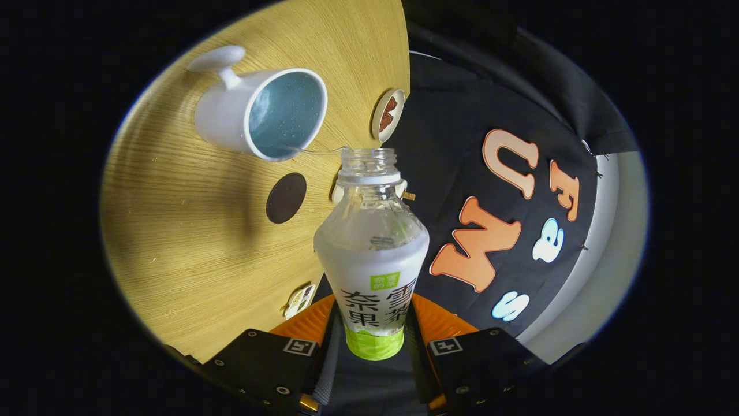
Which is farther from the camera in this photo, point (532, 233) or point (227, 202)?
point (532, 233)

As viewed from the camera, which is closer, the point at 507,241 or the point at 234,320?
the point at 234,320

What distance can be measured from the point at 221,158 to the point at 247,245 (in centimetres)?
15.2

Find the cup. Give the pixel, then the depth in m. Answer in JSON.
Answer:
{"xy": [254, 112], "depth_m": 0.121}

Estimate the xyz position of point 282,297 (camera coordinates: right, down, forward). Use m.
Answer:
(-0.234, 0.241, 0.399)

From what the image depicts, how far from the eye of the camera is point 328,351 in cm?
6.9

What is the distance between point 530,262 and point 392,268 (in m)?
0.917

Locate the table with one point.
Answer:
[173,231]

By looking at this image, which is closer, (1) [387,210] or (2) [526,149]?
(1) [387,210]

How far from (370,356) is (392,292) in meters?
0.110

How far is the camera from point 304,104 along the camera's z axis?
0.114 meters

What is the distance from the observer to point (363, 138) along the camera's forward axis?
478 mm

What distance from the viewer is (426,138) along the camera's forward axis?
0.677m

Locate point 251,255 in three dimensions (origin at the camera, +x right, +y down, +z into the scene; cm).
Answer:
(-19.2, 7.1, 24.5)

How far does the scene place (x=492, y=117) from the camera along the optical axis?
0.645m

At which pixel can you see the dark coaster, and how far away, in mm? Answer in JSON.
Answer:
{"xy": [286, 197], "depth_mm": 281}

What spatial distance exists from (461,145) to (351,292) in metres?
0.772

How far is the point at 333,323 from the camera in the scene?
99mm

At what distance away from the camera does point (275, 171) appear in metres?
0.234

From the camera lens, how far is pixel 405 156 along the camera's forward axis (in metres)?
0.683

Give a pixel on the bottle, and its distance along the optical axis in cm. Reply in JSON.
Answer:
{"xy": [372, 253], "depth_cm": 7.4}
